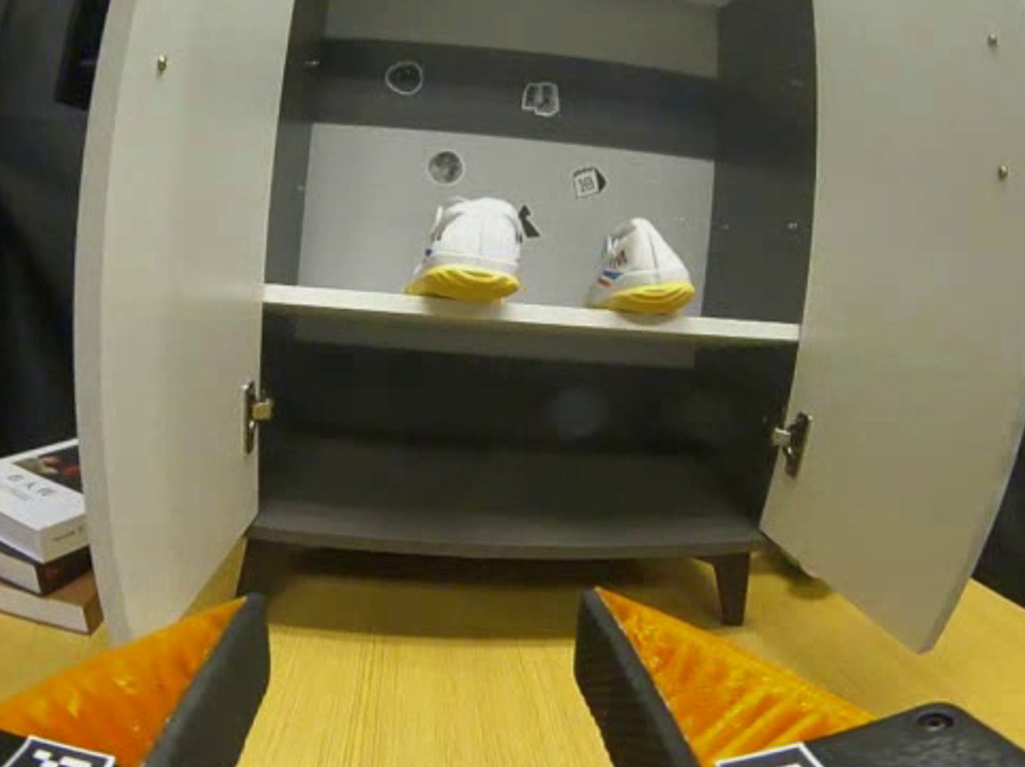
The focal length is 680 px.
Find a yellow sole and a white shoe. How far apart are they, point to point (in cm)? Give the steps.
Yellow sole: pixel (461, 284), depth ≈ 44.8 cm
White shoe: pixel (640, 284), depth ≈ 46.9 cm
Gap across the image ≈ 12.7 cm
Depth gap = 46.9 - 44.8 = 2.1 cm
Distance = √(gap across the image² + depth gap²) = √(12.7² + 2.1²) = 12.9 cm
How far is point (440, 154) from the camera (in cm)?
71.9
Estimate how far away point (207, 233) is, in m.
0.37
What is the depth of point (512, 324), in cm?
50.3
